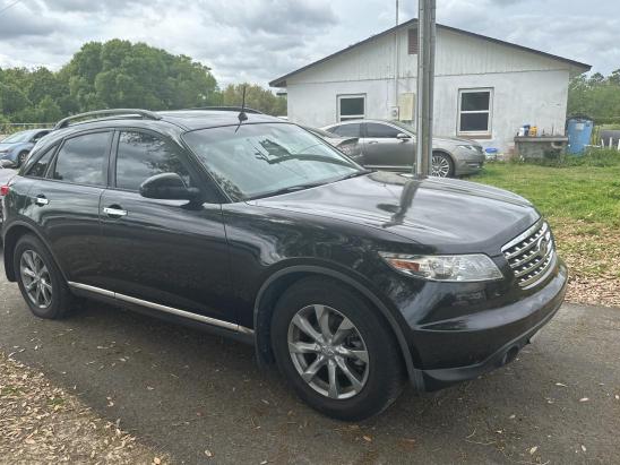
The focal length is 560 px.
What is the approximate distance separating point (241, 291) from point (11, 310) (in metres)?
2.99

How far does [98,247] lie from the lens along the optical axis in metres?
4.11

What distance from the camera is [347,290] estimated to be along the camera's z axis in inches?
114

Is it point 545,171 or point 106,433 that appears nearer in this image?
point 106,433

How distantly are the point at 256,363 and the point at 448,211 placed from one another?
67.2 inches

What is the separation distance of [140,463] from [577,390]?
2.53 metres

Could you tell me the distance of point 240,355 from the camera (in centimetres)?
400

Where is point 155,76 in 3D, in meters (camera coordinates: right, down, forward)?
(-20.27, -20.49, 72.84)

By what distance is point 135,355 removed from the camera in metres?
4.06

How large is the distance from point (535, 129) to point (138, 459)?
51.3 ft

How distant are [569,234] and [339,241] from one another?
4.86 m

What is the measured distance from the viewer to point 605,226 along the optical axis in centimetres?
692

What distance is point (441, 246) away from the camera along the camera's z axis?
2761 millimetres

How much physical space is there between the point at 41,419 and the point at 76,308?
1.72 meters

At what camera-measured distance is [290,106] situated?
63.0 ft

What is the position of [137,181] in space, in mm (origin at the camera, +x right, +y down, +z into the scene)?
(-1237, -365, 3978)

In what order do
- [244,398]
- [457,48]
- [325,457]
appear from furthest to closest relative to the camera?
[457,48]
[244,398]
[325,457]

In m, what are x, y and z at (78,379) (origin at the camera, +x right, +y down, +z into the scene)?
(-1.55, 0.99, 3.72)

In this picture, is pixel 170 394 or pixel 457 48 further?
pixel 457 48

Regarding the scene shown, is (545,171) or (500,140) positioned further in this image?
(500,140)

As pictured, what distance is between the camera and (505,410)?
317cm

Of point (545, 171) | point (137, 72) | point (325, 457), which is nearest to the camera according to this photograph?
point (325, 457)

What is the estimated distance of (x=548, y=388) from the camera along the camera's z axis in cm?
339
